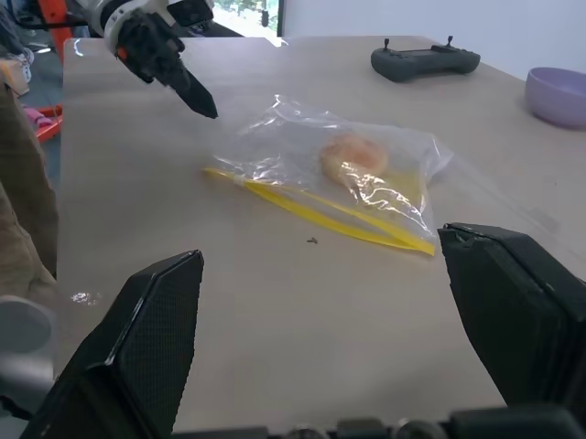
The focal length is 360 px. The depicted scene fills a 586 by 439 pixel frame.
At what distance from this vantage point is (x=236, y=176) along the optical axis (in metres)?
0.331

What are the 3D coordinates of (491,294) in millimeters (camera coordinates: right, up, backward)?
(42, -15, -74)

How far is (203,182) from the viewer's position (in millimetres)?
320

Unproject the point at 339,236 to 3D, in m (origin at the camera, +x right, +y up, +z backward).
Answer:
(0.040, -0.013, -0.287)

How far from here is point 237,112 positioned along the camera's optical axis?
0.423 m

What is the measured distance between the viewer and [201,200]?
301 millimetres

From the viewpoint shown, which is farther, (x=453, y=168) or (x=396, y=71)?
(x=396, y=71)

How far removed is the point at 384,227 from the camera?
302 millimetres

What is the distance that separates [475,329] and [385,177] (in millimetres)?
282

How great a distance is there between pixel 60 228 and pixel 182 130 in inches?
6.48

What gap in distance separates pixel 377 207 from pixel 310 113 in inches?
7.03

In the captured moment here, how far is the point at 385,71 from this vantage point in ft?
1.973

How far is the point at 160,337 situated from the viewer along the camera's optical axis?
72mm

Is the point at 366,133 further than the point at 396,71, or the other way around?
the point at 396,71

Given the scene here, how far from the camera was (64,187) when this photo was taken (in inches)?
11.88

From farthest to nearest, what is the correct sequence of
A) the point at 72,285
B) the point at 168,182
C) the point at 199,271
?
the point at 168,182 > the point at 72,285 > the point at 199,271

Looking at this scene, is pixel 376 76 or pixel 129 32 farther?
pixel 376 76

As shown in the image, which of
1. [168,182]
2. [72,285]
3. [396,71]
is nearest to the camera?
[72,285]

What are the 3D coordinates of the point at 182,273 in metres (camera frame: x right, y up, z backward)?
(-0.026, -0.013, -0.087)

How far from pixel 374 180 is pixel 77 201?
260 mm

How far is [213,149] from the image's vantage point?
0.360m

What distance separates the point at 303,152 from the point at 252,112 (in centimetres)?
9.8

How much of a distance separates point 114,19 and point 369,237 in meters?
0.304
